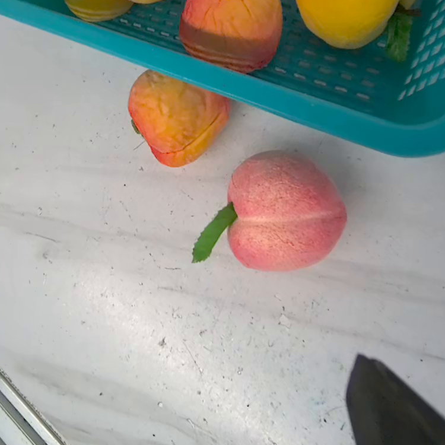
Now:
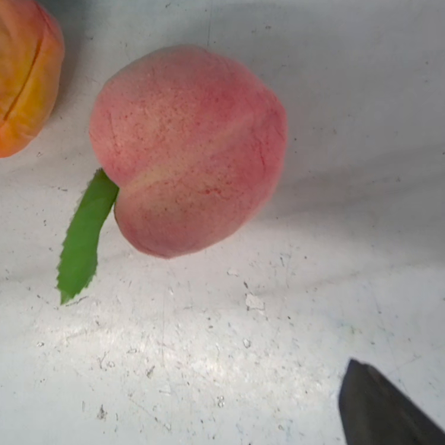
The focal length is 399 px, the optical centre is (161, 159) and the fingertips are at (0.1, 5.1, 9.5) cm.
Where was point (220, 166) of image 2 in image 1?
[298, 232]
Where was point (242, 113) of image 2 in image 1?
[321, 210]
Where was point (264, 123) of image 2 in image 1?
[331, 220]
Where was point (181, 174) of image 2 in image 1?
[276, 226]
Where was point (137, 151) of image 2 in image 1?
[258, 205]
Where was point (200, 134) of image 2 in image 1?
[294, 211]
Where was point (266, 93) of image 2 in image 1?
[339, 203]
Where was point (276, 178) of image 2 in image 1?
[329, 253]
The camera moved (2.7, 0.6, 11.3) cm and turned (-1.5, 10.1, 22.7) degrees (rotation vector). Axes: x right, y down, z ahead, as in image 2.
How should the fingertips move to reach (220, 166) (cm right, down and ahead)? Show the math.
In image 1: (298, 232)
Lens distortion: small, but non-square pixels can throw off triangulation
Depth: about 12.8 cm
Right of the camera = (x - centre x) * depth / focal length = (220 - 161) * 12.8 / 399 = 1.9 cm
Down from the camera = (y - centre y) * depth / focal length = (166 - 159) * 12.8 / 399 = 0.2 cm
Offset = (right, down, depth) - fingertips = (1.9, 0.2, 12.8) - (0.1, 5.1, 9.5) = (1.8, -4.9, 3.3) cm
Is that point where the fingertips would close? no
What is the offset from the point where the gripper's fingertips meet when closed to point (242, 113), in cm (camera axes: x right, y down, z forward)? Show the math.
In image 1: (321, 210)
Lens distortion: small, but non-square pixels can throw off triangulation
Depth: about 13.1 cm
Right of the camera = (x - centre x) * depth / focal length = (242 - 161) * 13.1 / 399 = 2.7 cm
Down from the camera = (y - centre y) * depth / focal length = (113 - 159) * 13.1 / 399 = -1.5 cm
Offset = (right, down, depth) - fingertips = (2.7, -1.5, 13.1) - (0.1, 5.1, 9.5) = (2.6, -6.6, 3.6) cm
Is that point where the fingertips would close? no
